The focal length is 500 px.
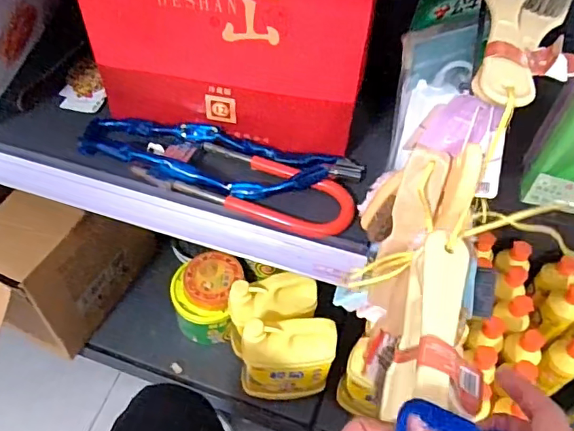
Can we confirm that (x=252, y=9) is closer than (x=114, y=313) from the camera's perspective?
Yes

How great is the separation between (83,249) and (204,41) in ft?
1.452

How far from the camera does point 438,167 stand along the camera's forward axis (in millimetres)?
394

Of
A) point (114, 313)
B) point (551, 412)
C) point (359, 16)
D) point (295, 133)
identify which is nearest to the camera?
point (551, 412)

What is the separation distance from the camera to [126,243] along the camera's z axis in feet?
3.020

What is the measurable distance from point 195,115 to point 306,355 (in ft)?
1.312

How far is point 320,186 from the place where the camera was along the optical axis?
57.0cm

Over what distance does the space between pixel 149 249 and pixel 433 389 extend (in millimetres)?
794

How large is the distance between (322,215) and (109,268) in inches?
20.11

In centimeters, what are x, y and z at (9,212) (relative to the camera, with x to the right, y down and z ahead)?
(-45.0, -0.5, 78.3)

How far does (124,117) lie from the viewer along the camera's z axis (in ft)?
2.077

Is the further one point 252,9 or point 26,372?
point 26,372

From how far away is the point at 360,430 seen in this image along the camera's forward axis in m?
0.286

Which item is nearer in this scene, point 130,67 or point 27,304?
point 130,67

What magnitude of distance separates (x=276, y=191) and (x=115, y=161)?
0.657 ft

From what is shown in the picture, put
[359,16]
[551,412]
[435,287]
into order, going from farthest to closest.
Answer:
[359,16] → [435,287] → [551,412]

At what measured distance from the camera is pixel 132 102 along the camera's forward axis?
615 millimetres

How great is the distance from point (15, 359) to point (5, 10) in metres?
0.672

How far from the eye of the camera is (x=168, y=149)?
59.9cm

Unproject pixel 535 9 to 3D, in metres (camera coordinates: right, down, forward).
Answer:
(0.196, -0.163, 0.406)

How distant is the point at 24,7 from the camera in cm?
63.4

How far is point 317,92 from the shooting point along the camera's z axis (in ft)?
1.795

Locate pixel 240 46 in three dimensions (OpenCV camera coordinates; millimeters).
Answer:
(-49, -179, 525)
